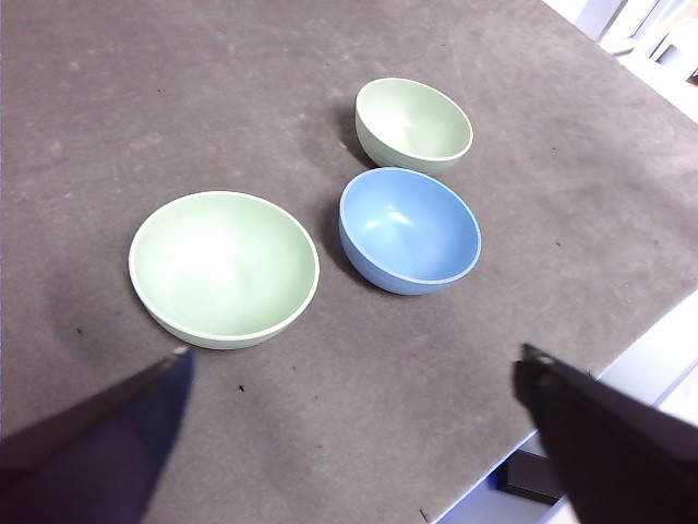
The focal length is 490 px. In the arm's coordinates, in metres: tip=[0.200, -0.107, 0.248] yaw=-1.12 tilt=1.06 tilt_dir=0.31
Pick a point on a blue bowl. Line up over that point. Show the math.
Blue bowl: pixel (408, 229)
Where the gripper would land: below the image
Gap right in the image ≈ 0.114 m
Gap up in the image ≈ 0.286 m
Image right, in the arm's axes = (cos(yaw), sin(yaw)) = (cos(-1.12), sin(-1.12)) = (0.436, -0.900)
Image up, in the arm's axes = (-sin(yaw), cos(yaw)) = (0.900, 0.436)
Move = gap right × image right + gap up × image up = 0.114 × (0.436, -0.900) + 0.286 × (0.900, 0.436) = (0.307, 0.022) m
Target = tip + move = (0.200, -0.107) + (0.307, 0.022) = (0.507, -0.085) m
Distance to move = √(0.307² + 0.022²) = 0.308 m
Already lined up (within 0.02 m)? 0.308 ≥ 0.02, so no
